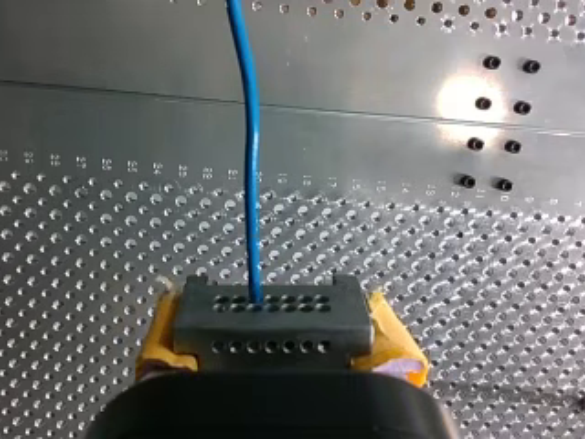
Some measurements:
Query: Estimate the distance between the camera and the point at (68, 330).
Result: 46.7 centimetres
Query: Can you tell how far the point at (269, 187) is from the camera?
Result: 44.2 centimetres
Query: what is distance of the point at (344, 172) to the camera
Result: 44.3 centimetres
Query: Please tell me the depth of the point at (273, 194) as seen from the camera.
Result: 44.4 centimetres
